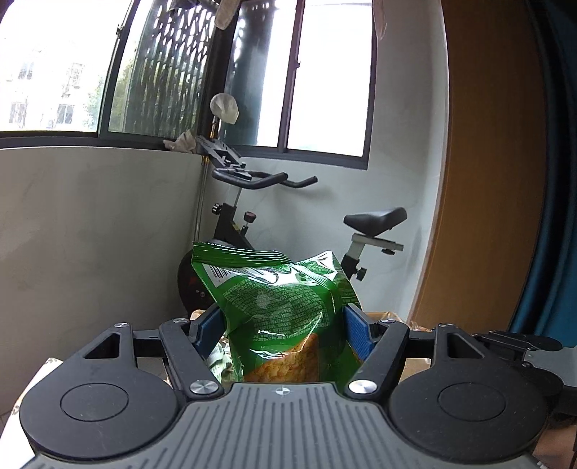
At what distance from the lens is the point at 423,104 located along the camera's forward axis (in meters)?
1.01

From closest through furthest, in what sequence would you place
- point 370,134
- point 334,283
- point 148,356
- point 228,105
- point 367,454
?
point 367,454 → point 148,356 → point 334,283 → point 370,134 → point 228,105

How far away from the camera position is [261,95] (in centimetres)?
146.9

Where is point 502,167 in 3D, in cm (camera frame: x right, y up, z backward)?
(52.4, 18.6, -47.5)

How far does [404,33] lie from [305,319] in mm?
1519

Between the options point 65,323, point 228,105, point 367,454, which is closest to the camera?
point 367,454

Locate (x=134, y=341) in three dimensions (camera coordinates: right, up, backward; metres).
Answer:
(-0.056, -0.036, -0.085)

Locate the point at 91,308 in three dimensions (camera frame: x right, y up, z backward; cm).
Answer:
(-84.2, -28.1, -93.8)

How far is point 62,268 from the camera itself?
2.580 feet

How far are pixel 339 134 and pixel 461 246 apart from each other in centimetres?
98.8

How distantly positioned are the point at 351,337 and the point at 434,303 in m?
0.60

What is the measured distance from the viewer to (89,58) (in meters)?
0.74

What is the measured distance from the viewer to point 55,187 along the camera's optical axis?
0.70 m

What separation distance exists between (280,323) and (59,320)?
1.15m

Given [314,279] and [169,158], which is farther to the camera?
[169,158]

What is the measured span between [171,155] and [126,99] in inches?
16.15

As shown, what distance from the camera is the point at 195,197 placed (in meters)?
1.46

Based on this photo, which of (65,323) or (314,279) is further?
(65,323)

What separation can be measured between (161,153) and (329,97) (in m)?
0.93

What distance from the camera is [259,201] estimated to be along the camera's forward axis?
140.7 centimetres

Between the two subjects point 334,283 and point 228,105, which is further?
point 228,105

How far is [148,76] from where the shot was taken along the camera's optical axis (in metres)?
1.15

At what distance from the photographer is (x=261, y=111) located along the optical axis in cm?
148.7
